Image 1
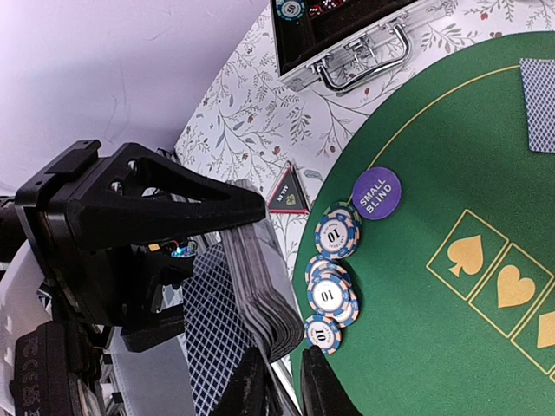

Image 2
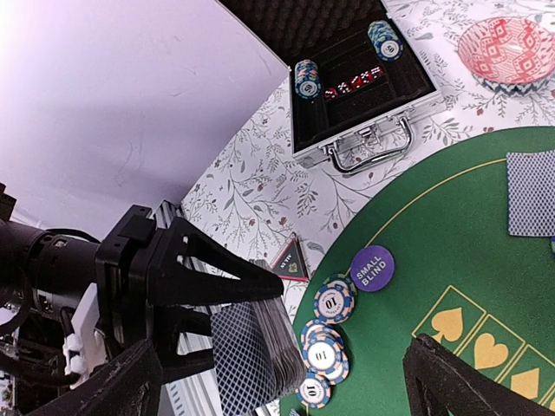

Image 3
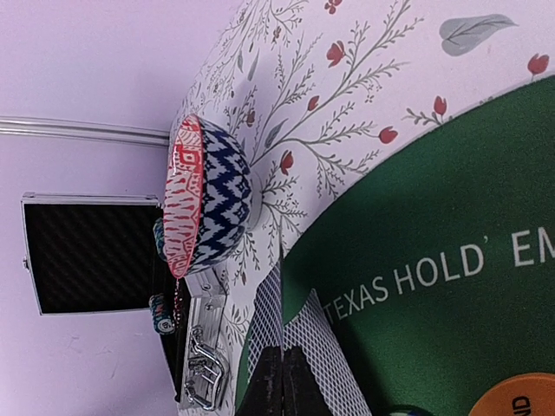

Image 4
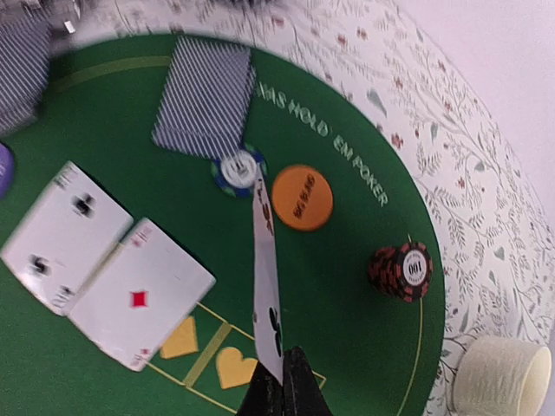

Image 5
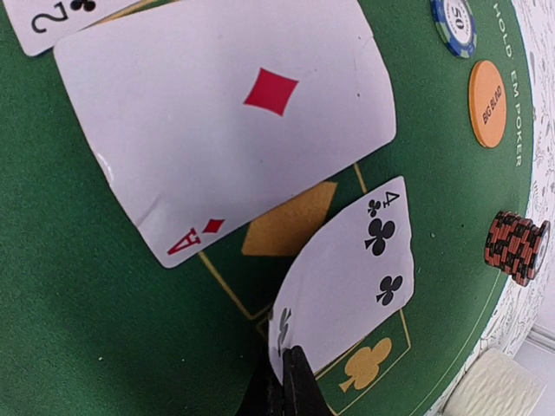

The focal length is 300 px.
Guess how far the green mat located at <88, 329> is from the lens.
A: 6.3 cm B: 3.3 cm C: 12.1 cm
A: 6.3 cm
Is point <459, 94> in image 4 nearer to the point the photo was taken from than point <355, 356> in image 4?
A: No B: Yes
A: No
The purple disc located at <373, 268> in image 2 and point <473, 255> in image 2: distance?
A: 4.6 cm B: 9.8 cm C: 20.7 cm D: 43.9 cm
B: 9.8 cm
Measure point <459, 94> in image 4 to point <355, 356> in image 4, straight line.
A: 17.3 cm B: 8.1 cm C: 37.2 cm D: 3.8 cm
C: 37.2 cm
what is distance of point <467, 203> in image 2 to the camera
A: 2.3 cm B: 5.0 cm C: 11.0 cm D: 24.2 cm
D: 24.2 cm
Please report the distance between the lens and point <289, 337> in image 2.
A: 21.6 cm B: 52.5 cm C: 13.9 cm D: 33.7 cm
C: 13.9 cm
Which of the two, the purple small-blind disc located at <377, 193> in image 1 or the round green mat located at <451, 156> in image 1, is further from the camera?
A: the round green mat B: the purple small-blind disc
B: the purple small-blind disc
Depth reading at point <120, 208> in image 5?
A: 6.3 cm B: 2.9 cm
A: 6.3 cm
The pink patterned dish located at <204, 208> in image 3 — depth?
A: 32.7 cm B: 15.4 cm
B: 15.4 cm
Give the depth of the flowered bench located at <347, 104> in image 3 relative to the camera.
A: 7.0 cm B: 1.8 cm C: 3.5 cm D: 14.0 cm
D: 14.0 cm
